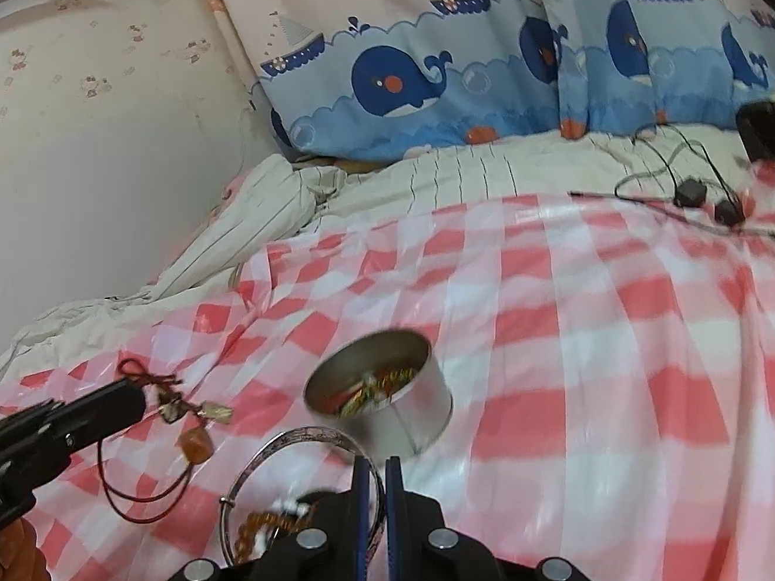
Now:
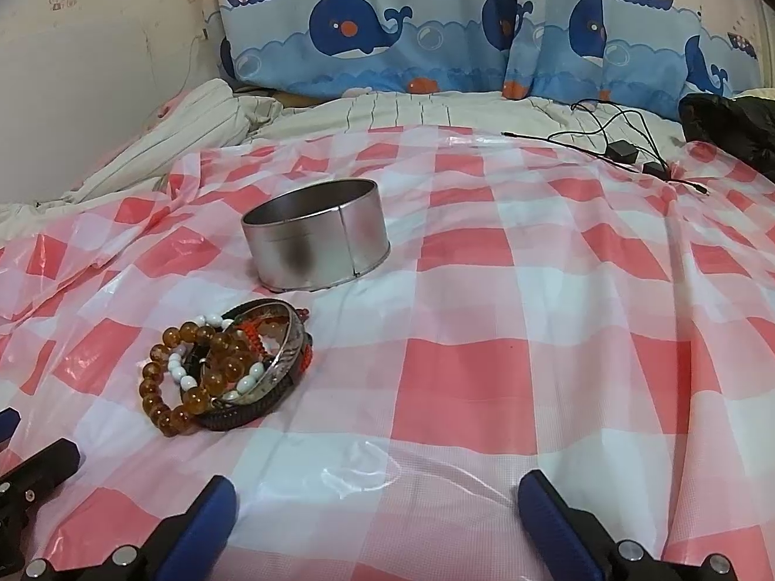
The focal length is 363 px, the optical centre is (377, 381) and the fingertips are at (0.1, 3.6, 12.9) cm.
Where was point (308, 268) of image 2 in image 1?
[371, 444]
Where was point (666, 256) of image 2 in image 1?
[735, 396]
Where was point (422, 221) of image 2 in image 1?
[486, 369]
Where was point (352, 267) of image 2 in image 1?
[412, 445]
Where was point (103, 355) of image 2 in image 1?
[197, 520]
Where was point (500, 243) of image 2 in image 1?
[558, 417]
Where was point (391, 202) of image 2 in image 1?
[457, 333]
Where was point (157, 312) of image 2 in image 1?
[240, 482]
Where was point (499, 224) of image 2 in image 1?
[561, 378]
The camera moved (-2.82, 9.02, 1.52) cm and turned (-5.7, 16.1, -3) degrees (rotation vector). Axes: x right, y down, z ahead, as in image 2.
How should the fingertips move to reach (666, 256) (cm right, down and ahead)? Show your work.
Match in image 1: (735, 396)
Lens distortion: too large to triangulate
Estimated depth ≈ 18.2 cm
Right of the camera ≈ 20.3 cm
Down from the camera ≈ -8.7 cm
Offset = (right, down, depth) − fingertips = (20.3, -8.7, 18.2) − (0.1, 3.6, 12.9) = (20.2, -12.3, 5.3) cm
If I closed now, would that point be between the fingertips? no
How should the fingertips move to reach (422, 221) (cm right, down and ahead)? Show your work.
Match in image 1: (486, 369)
Lens distortion: too large to triangulate
Estimated depth ≈ 26.1 cm
Right of the camera ≈ 3.5 cm
Down from the camera ≈ -12.4 cm
Offset = (right, down, depth) − fingertips = (3.5, -12.4, 26.1) − (0.1, 3.6, 12.9) = (3.4, -16.0, 13.2) cm
If I closed now, would that point be between the fingertips? no
